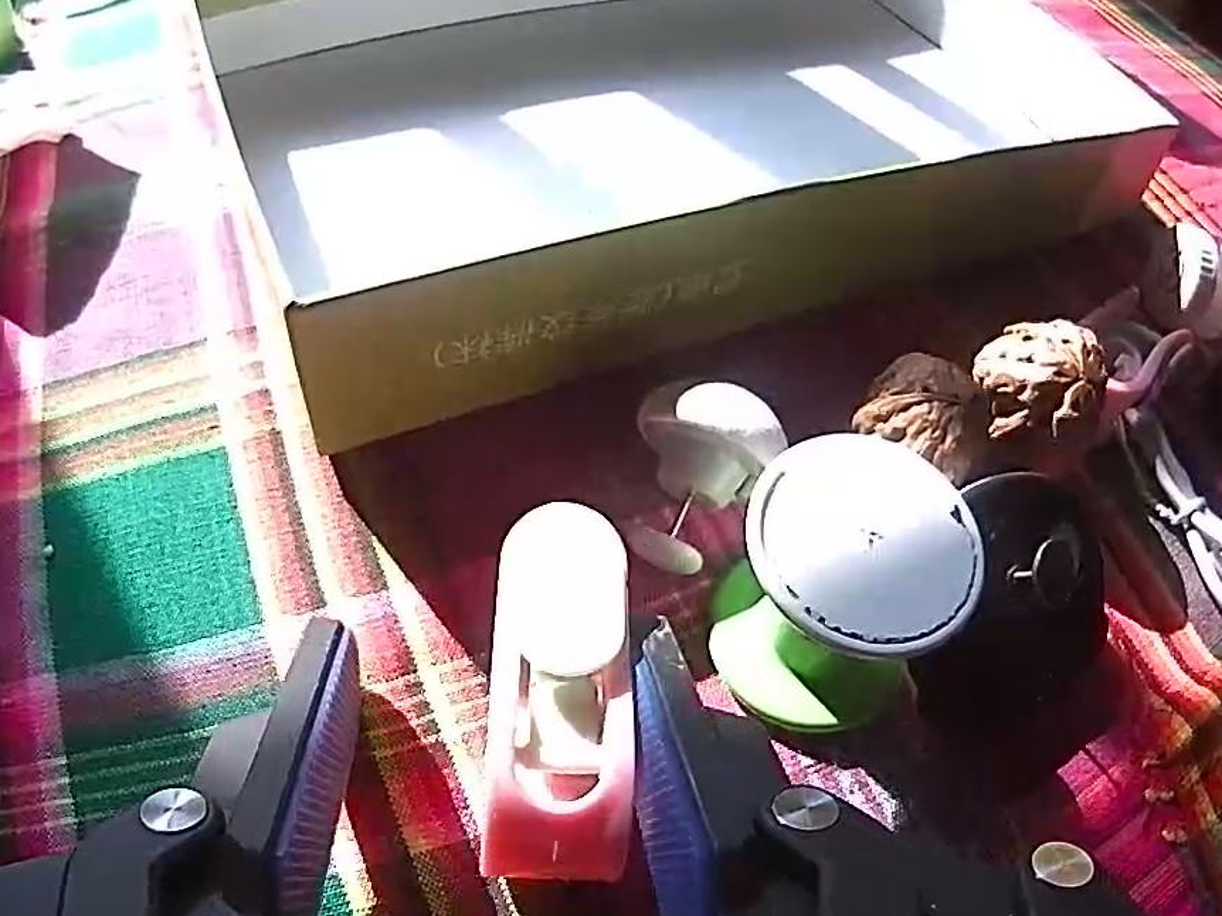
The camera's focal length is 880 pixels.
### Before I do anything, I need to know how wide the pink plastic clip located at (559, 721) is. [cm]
1.7 cm.

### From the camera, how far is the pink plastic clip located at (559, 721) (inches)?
4.0 in.

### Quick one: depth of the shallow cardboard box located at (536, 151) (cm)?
20.7 cm.

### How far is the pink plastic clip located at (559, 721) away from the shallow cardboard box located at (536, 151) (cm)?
14.7 cm.

